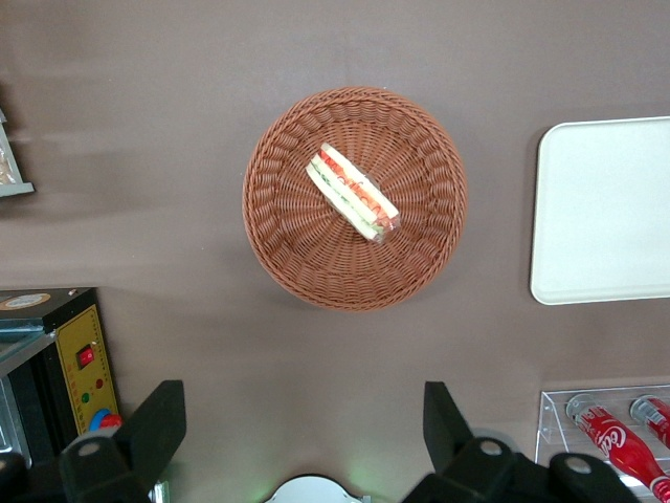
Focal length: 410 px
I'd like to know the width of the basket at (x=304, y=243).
about 28.8 centimeters

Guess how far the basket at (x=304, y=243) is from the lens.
about 58.3 centimeters

